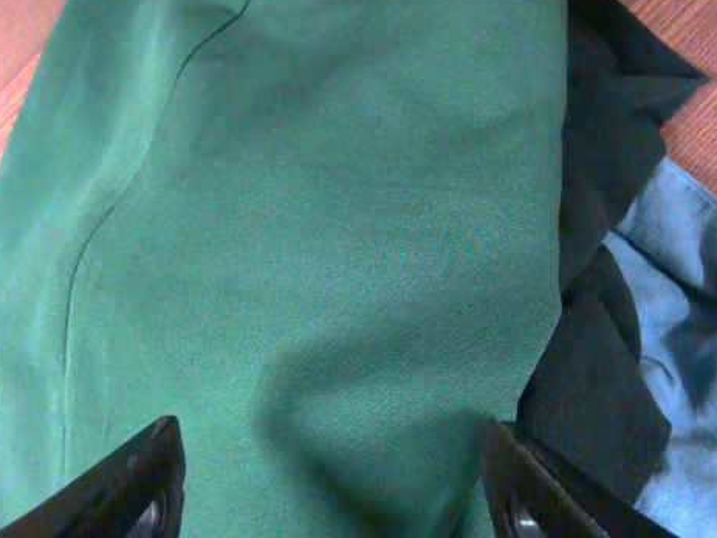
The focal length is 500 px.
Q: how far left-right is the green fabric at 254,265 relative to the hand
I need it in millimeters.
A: Maybe 30 mm to the left.
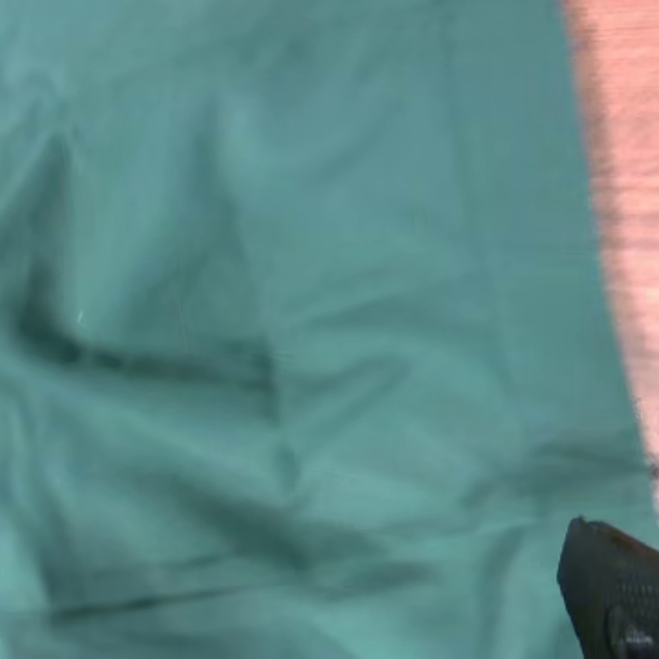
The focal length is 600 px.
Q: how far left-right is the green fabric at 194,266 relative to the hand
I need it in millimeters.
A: Maybe 46 mm to the left.
